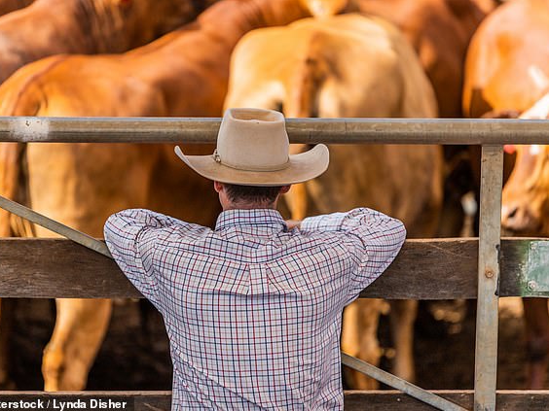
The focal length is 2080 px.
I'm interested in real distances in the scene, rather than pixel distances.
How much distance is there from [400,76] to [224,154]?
548cm

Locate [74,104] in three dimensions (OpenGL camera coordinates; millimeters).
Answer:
(-807, 408, -8379)

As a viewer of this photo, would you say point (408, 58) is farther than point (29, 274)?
Yes

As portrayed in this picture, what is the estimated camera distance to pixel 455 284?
4299 millimetres

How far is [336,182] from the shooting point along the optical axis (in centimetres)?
867

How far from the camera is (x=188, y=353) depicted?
12.8 ft

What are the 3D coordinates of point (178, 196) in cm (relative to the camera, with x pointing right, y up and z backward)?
(-43, 4, -937)

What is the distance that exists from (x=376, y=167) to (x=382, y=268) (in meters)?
4.78

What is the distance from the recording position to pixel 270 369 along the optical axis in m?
3.82

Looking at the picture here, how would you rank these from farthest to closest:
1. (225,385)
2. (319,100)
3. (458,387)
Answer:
(458,387), (319,100), (225,385)

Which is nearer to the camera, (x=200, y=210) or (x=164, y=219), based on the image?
(x=164, y=219)

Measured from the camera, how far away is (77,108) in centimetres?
839

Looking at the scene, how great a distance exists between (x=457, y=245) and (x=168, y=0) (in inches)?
296

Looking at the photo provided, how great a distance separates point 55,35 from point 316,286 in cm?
677

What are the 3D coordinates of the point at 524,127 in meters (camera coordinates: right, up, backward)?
(0.49, 0.15, -4.11)

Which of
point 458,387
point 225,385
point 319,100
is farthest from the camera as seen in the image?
point 458,387

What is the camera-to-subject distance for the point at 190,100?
375 inches

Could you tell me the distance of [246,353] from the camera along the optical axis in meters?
3.81

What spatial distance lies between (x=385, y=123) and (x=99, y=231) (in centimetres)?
445

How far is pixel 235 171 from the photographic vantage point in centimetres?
393

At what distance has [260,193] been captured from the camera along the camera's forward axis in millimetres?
3920

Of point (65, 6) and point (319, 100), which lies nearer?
point (319, 100)

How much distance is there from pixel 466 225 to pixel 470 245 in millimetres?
9019
